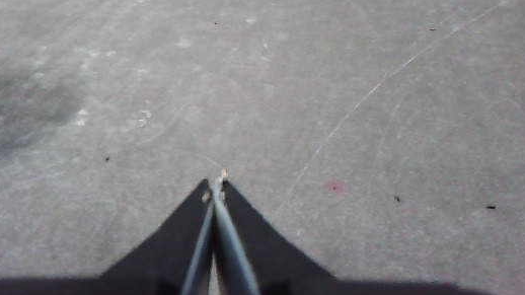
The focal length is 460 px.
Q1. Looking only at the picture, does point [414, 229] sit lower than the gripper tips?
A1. Yes.

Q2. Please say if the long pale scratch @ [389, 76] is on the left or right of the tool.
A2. My answer: right.

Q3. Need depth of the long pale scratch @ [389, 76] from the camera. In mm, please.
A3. About 397 mm from the camera.

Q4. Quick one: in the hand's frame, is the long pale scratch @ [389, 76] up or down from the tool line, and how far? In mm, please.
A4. Shift 51 mm down.

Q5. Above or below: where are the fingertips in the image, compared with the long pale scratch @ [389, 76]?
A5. In the image, the fingertips are below the long pale scratch @ [389, 76].

